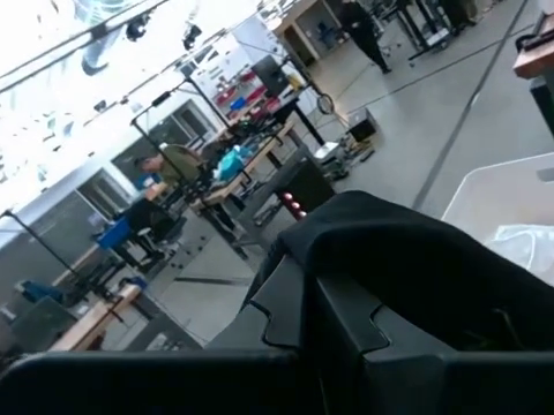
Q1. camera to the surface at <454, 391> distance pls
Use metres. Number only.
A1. 0.04

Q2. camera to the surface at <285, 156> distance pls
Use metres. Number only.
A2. 3.53

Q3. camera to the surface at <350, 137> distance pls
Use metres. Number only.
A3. 4.07

